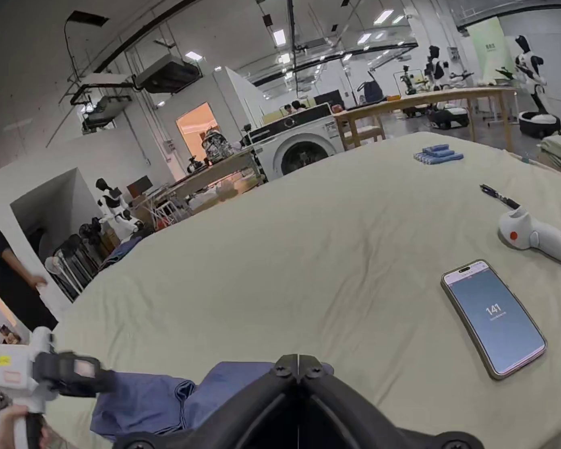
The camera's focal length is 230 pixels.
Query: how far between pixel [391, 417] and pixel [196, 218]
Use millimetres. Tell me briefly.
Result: The segment joining pixel [391, 417] and pixel [196, 218] has a length of 1155 mm.
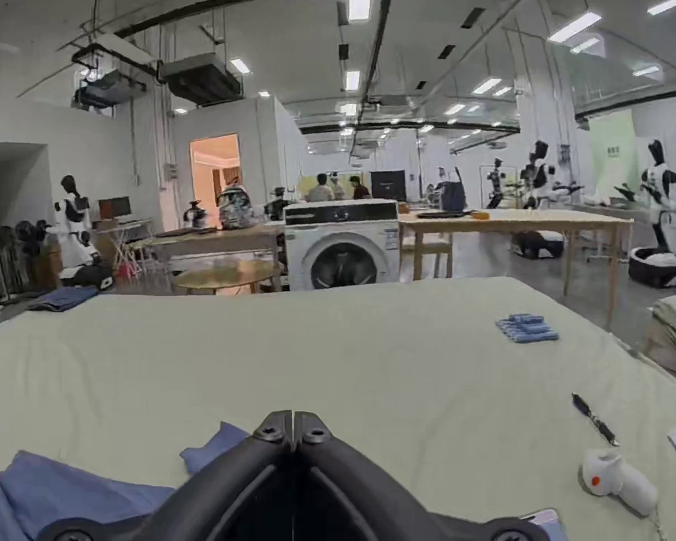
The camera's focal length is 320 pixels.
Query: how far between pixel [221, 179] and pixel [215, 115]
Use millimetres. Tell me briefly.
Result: The segment joining pixel [221, 179] and pixel [215, 115] has a length of 1473 mm.
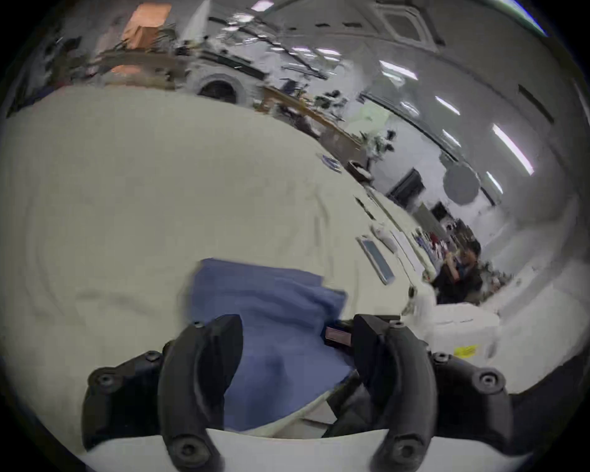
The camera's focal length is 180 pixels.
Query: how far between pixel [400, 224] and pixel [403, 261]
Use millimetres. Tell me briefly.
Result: The segment joining pixel [400, 224] and pixel [403, 261] has a length of 1306 mm.
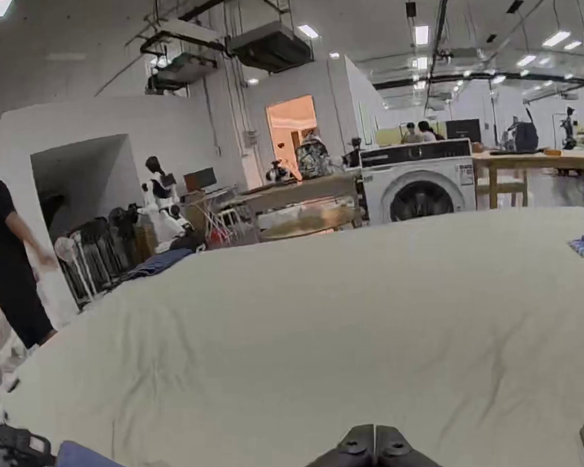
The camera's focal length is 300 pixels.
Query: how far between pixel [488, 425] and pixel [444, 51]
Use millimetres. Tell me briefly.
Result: The segment joining pixel [488, 425] and pixel [444, 51] has a length of 9081 mm.
